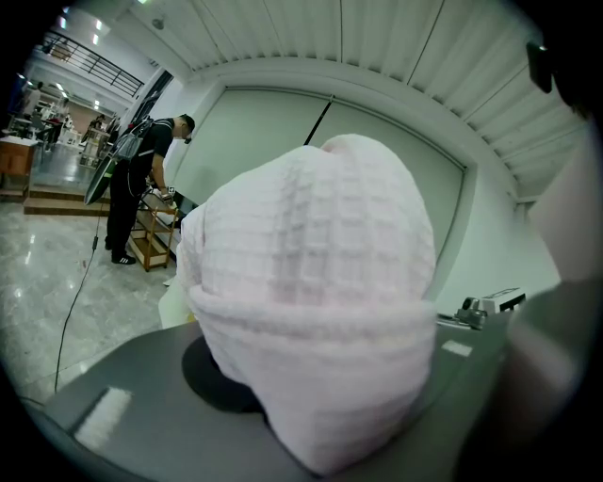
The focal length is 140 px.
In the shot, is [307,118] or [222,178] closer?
[307,118]

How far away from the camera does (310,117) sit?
127.5cm

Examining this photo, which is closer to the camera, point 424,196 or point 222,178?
point 424,196

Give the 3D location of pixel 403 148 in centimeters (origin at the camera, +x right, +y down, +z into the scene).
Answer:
(104.8, -93.8, 111.6)

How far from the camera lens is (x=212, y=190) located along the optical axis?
151.8cm

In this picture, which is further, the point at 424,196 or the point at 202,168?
the point at 202,168

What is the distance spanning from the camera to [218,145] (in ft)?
4.892

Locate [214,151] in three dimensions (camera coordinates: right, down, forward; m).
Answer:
(-1.120, -1.157, 1.504)

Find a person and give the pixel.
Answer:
(141, 188)

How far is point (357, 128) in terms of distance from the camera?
3.891ft

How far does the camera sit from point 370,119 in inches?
45.31

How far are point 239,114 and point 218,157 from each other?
667 mm

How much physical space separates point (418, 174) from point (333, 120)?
3.426 feet

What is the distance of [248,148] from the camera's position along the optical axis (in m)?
1.414

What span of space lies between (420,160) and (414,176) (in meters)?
0.222

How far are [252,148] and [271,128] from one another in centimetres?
31.4

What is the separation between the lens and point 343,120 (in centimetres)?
120.4

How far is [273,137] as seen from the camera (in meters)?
1.356
